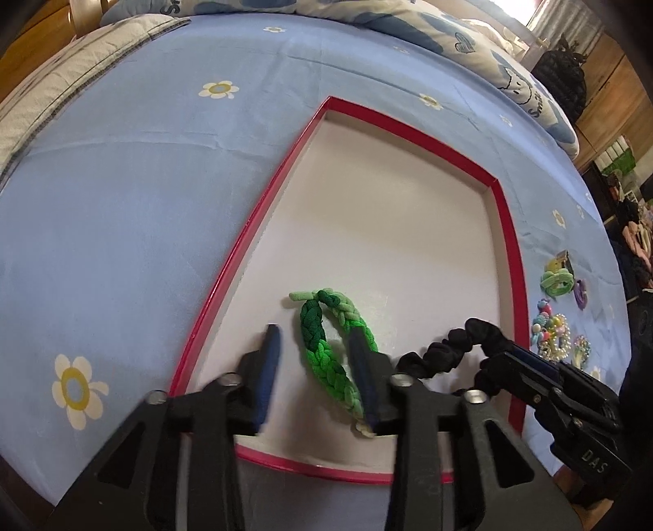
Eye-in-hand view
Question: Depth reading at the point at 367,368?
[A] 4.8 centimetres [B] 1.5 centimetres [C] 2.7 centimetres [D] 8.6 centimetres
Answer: D

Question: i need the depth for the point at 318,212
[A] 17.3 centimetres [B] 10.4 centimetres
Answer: A

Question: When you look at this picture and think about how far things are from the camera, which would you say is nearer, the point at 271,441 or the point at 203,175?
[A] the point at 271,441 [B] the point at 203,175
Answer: A

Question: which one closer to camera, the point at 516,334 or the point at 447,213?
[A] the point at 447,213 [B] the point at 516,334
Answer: B

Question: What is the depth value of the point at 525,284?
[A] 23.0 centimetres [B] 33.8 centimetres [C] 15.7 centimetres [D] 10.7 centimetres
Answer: C

